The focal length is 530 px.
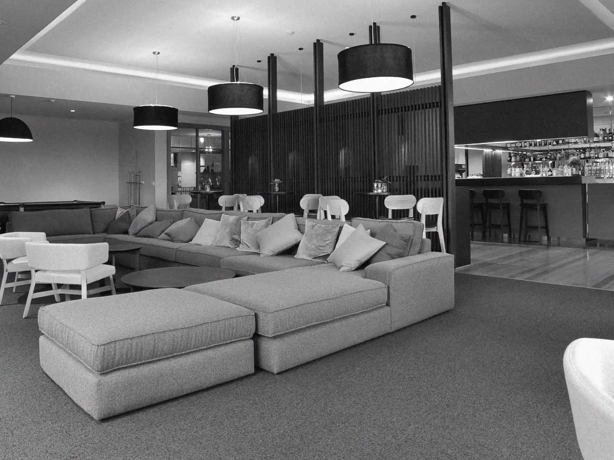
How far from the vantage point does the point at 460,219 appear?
7325 mm

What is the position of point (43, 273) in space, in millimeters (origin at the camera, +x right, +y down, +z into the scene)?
(-2263, 351, 4610)

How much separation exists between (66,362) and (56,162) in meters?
11.4

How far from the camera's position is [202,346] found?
308 centimetres

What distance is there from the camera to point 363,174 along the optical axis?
328 inches

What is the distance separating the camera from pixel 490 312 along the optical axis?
488cm

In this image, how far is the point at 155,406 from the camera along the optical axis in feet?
9.64

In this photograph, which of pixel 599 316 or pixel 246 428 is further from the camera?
pixel 599 316

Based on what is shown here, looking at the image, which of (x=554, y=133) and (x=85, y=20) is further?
(x=554, y=133)

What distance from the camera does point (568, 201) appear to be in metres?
9.99

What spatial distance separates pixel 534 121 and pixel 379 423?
8.57 meters

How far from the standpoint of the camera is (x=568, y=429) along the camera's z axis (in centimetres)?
270

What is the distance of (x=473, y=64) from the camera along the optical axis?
10203mm

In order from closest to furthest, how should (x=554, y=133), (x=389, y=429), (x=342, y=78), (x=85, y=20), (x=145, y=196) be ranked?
(x=389, y=429) < (x=342, y=78) < (x=85, y=20) < (x=554, y=133) < (x=145, y=196)

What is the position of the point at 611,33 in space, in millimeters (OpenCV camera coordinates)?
(4701, -3059, 8011)

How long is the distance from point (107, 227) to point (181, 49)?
3.22 m

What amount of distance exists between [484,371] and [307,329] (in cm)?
111

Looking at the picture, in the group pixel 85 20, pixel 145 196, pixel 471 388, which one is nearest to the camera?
pixel 471 388

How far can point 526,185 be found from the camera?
10257 millimetres

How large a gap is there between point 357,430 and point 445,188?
493 cm

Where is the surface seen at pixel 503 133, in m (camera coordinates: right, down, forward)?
(3.79, -1.91, 10.21)

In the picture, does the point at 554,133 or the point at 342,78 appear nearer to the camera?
the point at 342,78

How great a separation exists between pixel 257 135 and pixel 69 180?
618cm
